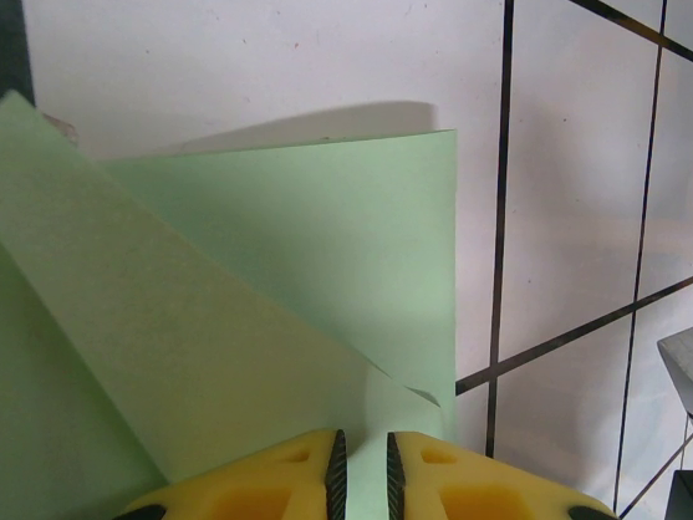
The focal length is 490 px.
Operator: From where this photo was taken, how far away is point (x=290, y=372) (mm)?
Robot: From the lens, point (x=290, y=372) is about 85 mm away.
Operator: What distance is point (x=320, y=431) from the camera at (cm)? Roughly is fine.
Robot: In camera coordinates, point (x=320, y=431) has a depth of 9 cm.
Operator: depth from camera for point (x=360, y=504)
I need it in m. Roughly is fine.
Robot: In camera coordinates, point (x=360, y=504) has a depth of 0.10 m.
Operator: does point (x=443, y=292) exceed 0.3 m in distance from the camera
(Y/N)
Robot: N
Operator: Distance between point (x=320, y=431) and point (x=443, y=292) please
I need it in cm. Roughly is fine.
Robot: Point (x=320, y=431) and point (x=443, y=292) are 4 cm apart.
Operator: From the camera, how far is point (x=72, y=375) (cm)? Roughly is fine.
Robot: Measured from the camera, point (x=72, y=375) is 6 cm away.
